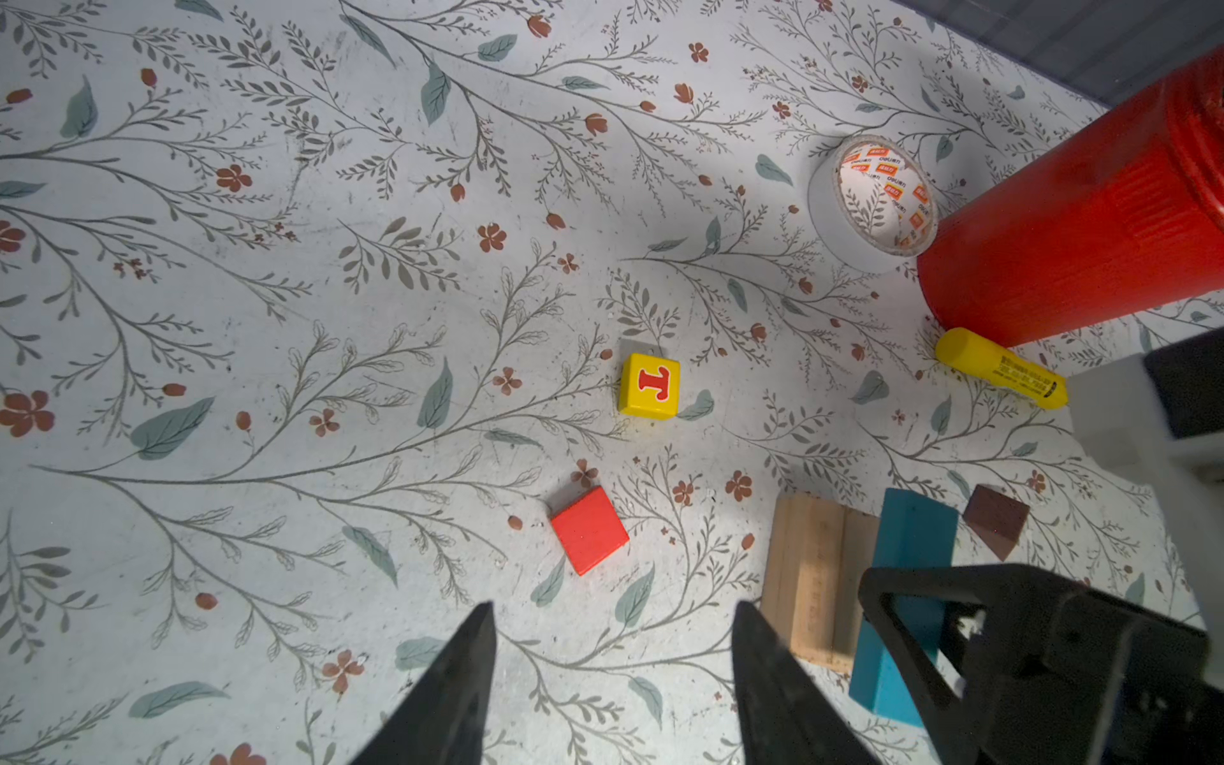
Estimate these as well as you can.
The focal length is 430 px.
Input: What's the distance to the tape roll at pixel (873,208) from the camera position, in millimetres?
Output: About 333 millimetres.
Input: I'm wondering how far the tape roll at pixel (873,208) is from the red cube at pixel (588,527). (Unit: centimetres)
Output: About 31.1 centimetres.
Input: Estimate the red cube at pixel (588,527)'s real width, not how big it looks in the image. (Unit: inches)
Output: About 1.2 inches.
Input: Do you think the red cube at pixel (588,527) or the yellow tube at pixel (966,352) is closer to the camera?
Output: The red cube.
